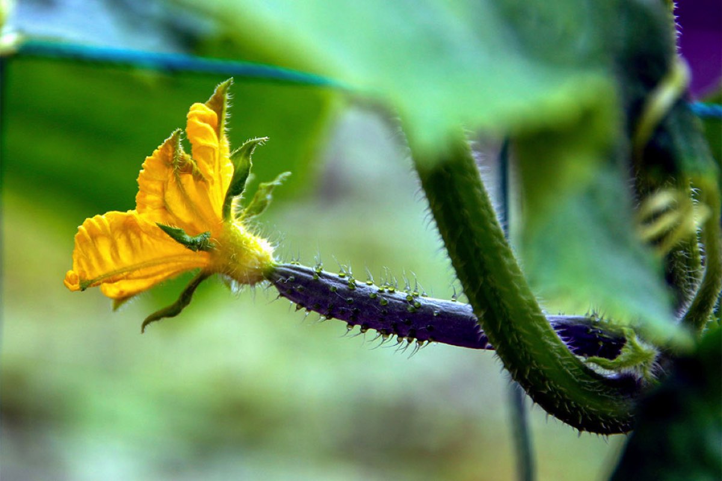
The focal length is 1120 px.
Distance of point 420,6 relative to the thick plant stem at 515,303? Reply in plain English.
~4.1 cm
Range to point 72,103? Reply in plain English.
25.2 cm from the camera.
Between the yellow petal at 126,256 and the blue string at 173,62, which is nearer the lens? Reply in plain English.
The yellow petal sits closer.
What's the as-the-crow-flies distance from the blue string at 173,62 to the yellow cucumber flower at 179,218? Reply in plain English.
Estimated: 7.1 cm.
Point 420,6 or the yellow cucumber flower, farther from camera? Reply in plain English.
The yellow cucumber flower lies farther out.
